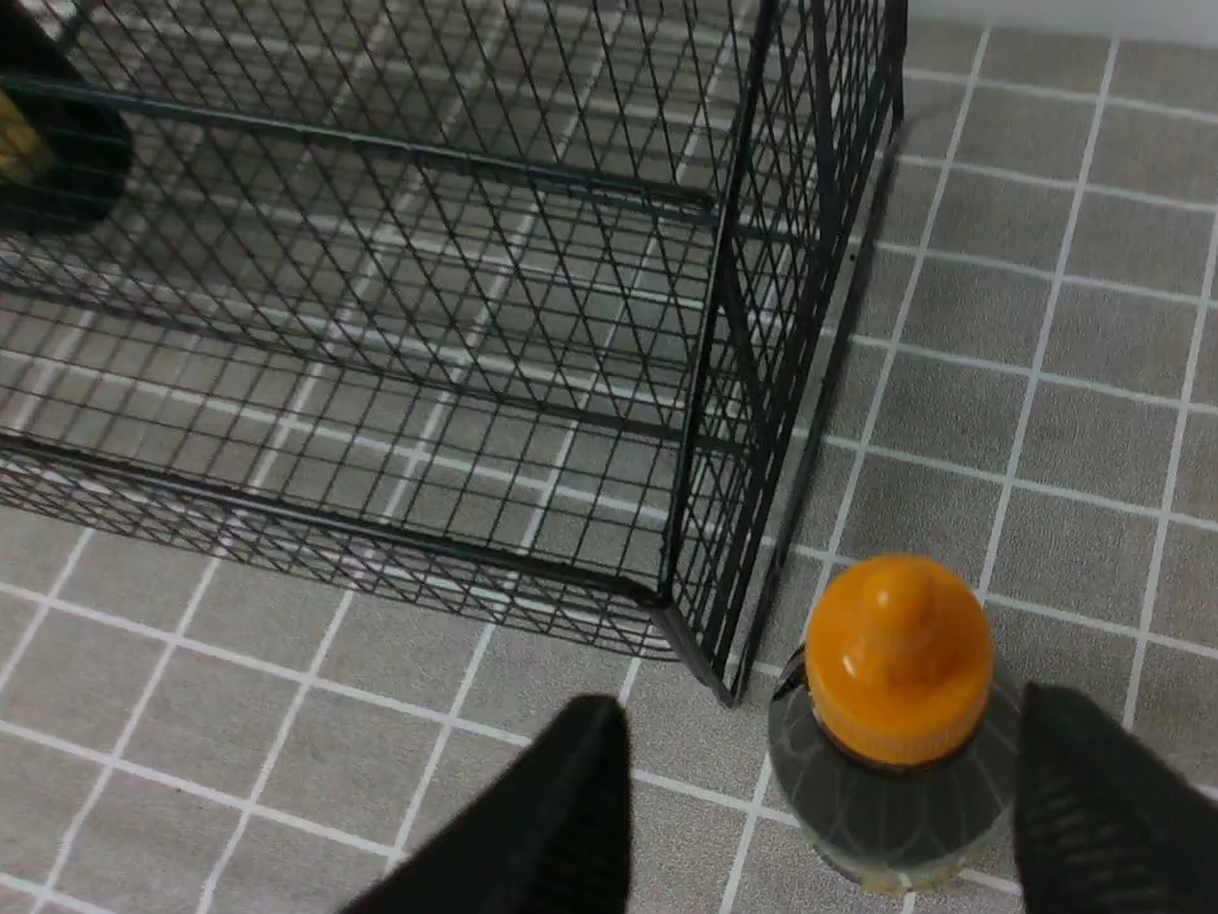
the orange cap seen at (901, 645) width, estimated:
3.1 cm
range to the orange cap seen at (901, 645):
17.8 cm
